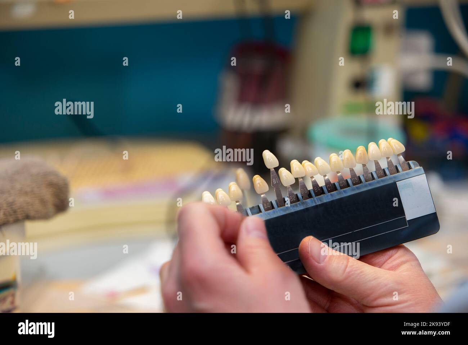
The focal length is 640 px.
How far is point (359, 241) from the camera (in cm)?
42.2
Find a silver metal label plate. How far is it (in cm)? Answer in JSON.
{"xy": [416, 196], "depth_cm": 42.2}
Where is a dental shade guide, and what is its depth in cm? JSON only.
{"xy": [354, 205], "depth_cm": 41.5}
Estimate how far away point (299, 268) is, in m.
0.414
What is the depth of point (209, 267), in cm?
33.3
